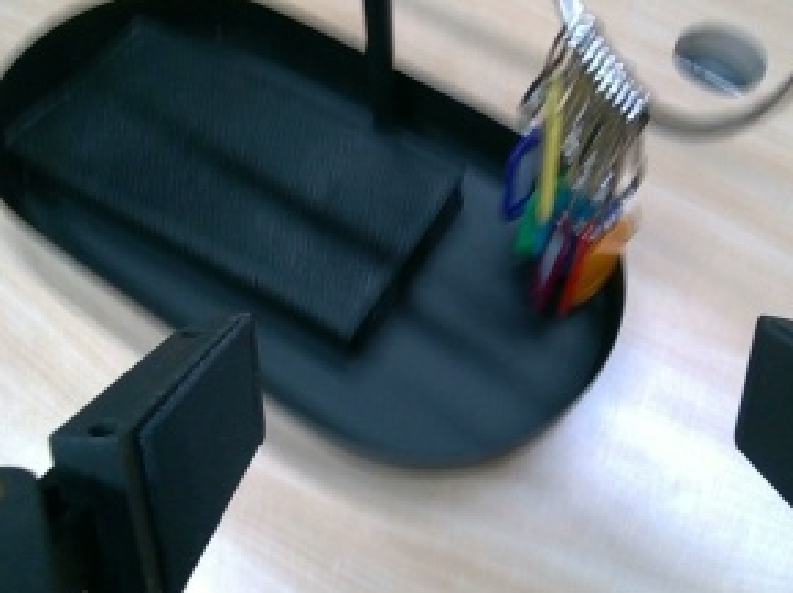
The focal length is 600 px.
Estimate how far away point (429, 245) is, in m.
0.269
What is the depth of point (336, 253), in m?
0.263
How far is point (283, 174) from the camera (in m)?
0.281
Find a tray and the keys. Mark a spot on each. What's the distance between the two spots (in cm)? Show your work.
Tray: pixel (473, 366), depth ≈ 24.6 cm
Keys: pixel (574, 201), depth ≈ 21.8 cm
Difference in the image plane ≈ 7.2 cm
Depth difference = 24.6 - 21.8 = 2.8 cm
Straight-line distance = √(difference in the image plane² + depth difference²) = √(7.2² + 2.8²) = 7.7 cm
